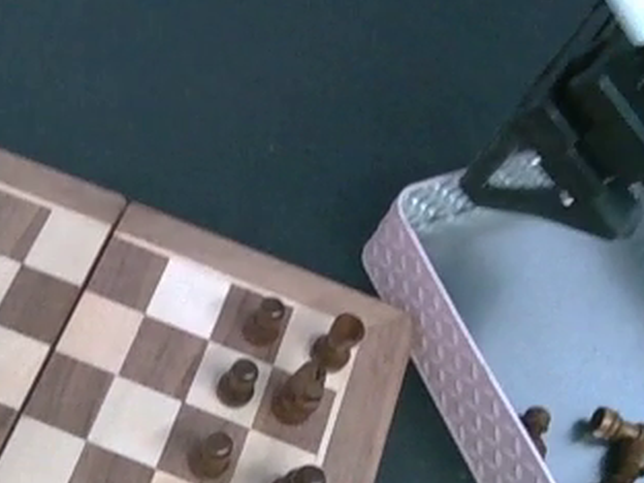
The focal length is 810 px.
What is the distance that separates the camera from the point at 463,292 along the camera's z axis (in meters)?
0.420

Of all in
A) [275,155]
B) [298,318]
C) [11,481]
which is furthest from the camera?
[275,155]

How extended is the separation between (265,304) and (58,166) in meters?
0.136

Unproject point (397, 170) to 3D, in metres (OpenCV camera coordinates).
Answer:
(0.039, -0.038, 0.453)

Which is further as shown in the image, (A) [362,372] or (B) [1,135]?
(B) [1,135]

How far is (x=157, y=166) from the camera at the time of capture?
41.3 centimetres

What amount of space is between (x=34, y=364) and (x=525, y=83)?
0.340 meters

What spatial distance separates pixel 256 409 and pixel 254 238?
0.334 ft

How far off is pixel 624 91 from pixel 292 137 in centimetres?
19.0

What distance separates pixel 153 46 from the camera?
45.3cm

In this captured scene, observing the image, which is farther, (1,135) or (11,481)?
(1,135)

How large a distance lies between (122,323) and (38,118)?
0.136m

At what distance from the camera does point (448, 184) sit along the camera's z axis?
0.409 meters

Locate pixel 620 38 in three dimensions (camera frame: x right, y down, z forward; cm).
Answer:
(10.3, -7.0, 30.5)

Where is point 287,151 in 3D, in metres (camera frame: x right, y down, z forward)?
(-0.019, -0.047, 0.440)

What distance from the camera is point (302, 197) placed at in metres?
0.427

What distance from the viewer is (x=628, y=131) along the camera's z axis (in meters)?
0.298

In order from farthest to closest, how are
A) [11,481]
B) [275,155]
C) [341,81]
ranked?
[341,81] > [275,155] > [11,481]

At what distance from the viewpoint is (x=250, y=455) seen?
32.3cm

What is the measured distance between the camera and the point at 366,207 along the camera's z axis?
43.4 centimetres

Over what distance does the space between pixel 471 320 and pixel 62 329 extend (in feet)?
0.655

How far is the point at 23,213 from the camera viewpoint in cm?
35.0

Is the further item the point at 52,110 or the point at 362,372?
the point at 52,110
